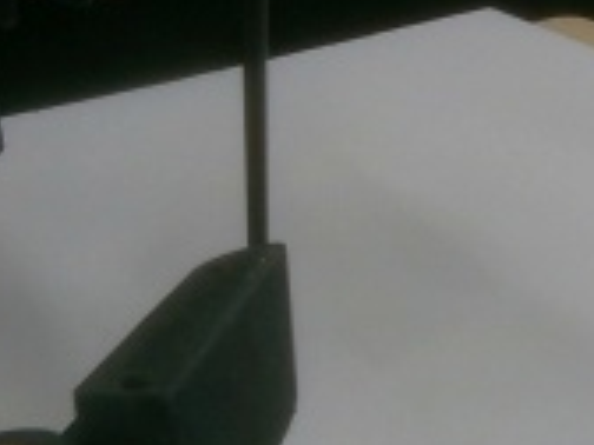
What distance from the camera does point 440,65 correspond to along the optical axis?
54.9cm

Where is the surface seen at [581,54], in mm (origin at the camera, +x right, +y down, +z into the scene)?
(208, -125, 540)

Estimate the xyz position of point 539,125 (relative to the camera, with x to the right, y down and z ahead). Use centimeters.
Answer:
(14.7, -6.0, 45.1)

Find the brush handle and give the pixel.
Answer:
(256, 118)

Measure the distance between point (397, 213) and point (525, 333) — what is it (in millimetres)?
111

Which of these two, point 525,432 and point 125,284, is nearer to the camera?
point 525,432

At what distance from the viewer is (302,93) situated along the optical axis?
533mm

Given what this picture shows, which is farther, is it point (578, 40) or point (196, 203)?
point (578, 40)

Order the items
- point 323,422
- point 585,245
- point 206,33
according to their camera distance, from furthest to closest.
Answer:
point 206,33 → point 585,245 → point 323,422

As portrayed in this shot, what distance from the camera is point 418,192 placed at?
401 mm

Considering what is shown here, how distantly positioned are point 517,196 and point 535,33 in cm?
25.4

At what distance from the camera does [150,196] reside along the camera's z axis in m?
0.434

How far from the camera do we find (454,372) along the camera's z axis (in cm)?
28.3

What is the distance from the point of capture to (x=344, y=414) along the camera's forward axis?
0.274m

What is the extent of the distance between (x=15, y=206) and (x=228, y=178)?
0.107 meters

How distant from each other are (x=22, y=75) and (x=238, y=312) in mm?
855

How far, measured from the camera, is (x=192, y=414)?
6.4cm

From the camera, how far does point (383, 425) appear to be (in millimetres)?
266
